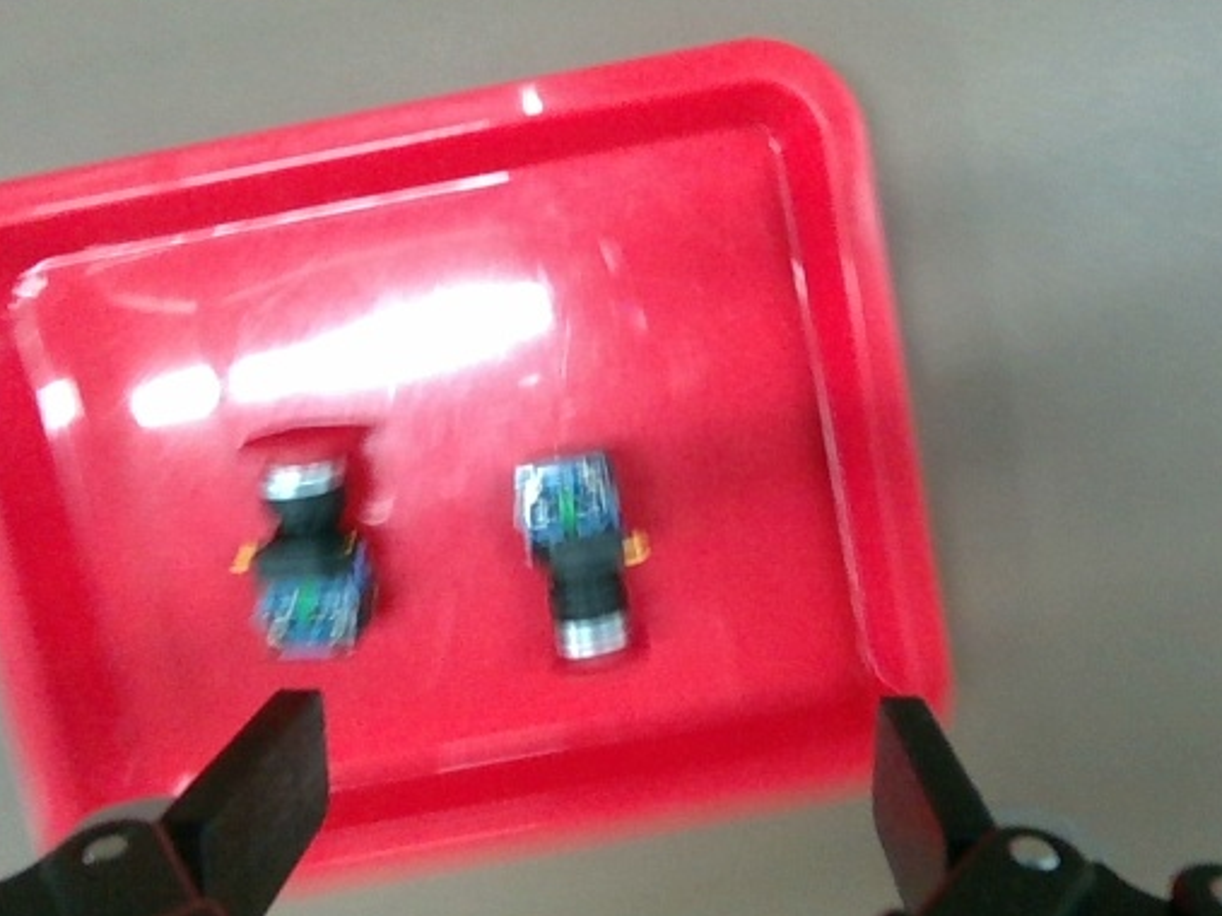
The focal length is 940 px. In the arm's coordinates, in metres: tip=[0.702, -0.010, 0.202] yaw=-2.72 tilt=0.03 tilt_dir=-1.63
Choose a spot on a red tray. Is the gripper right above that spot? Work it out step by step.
Red tray: at (623, 256)
Going straight down, the gripper lands at: (626, 546)
Gap right in the image ≈ 0.000 m
Gap up in the image ≈ 0.103 m
Image right, in the arm's axes = (cos(yaw), sin(yaw)) = (cos(-2.72), sin(-2.72)) = (-0.912, -0.409)
Image up, in the arm's axes = (-sin(yaw), cos(yaw)) = (0.409, -0.912)
Move = gap right × image right + gap up × image up = 0.000 × (-0.912, -0.409) + 0.103 × (0.409, -0.912) = (0.042, -0.094) m
Target = tip + move = (0.702, -0.010) + (0.042, -0.094) = (0.744, -0.104) m
Distance to move = √(0.042² + (-0.094)²) = 0.103 m
Lined up (within 0.02 m)? 0.103 ≥ 0.02, so no
